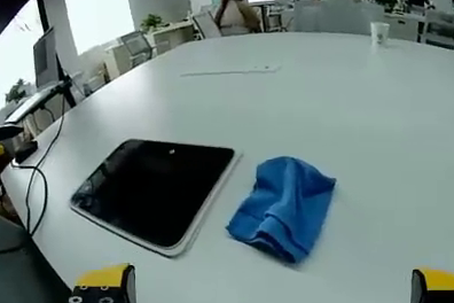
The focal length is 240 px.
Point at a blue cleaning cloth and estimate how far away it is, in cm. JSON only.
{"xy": [279, 219], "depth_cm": 19.2}
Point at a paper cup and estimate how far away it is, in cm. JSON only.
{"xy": [378, 28], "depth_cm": 69.9}
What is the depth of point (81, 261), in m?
0.20
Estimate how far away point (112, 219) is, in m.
0.24
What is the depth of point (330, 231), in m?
0.20
